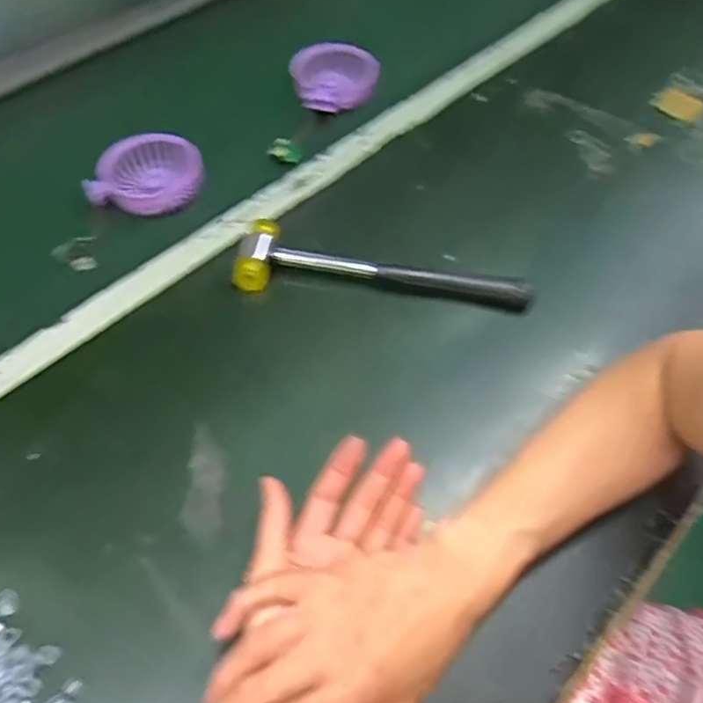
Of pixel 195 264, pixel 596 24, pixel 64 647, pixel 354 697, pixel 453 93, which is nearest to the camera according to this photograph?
pixel 354 697

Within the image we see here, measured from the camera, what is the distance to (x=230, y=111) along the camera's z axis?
666 millimetres

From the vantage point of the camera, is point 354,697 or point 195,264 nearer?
point 354,697

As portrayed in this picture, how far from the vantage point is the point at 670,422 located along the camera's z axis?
0.38m

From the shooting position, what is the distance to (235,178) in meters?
0.69

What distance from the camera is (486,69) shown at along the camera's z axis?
2.881ft

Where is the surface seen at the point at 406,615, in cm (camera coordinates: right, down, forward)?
(2.9, 14.0, 32.5)

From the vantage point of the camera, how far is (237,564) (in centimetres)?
38.9

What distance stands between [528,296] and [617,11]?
0.46m

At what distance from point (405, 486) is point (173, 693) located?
18.0cm

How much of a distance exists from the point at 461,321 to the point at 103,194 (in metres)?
0.35

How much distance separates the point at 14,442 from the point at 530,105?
57.3cm

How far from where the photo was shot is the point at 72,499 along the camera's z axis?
402mm

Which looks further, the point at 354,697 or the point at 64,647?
the point at 64,647

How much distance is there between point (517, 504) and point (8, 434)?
1.151 feet

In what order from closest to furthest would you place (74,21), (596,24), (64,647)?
(64,647) < (596,24) < (74,21)

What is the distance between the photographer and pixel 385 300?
1.653 ft

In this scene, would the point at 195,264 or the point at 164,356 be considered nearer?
the point at 164,356

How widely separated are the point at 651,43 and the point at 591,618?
733mm

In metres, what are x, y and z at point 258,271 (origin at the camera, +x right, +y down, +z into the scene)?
(-0.075, -0.064, 0.479)

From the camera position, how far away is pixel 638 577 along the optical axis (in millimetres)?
387

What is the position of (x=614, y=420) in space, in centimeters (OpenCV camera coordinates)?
(17.2, 4.5, 39.8)

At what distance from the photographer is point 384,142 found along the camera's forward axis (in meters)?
0.61
